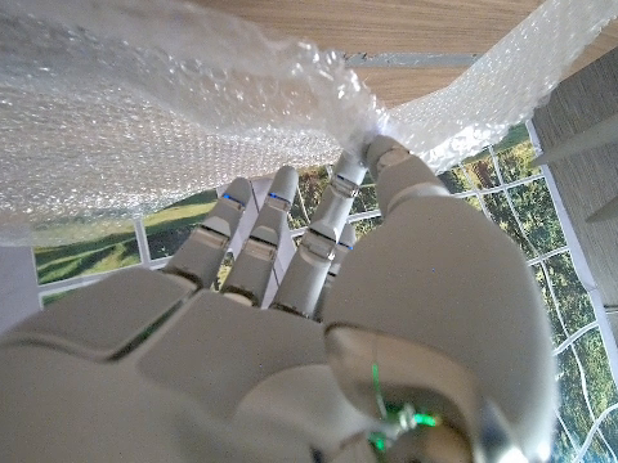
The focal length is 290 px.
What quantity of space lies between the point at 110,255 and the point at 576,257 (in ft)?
3.482

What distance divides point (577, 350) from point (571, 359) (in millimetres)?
37

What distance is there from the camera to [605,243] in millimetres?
1405

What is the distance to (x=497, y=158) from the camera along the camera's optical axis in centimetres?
75.0

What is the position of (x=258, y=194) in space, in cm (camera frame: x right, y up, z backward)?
(-8.5, 5.7, -49.9)

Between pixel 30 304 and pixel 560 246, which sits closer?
pixel 30 304

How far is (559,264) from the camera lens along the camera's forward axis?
0.711 m

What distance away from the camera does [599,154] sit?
4.358ft

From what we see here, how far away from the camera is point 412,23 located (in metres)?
0.260

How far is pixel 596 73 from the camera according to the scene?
1247 mm

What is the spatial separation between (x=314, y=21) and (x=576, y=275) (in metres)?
0.910

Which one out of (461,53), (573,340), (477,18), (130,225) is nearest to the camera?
(477,18)

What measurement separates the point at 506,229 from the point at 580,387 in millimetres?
394

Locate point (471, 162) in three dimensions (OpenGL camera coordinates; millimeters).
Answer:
(431, 168, -729)

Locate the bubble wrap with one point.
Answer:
(170,116)

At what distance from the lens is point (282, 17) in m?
0.212

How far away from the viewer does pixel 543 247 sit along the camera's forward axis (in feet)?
2.335

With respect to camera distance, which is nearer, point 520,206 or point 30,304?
point 30,304
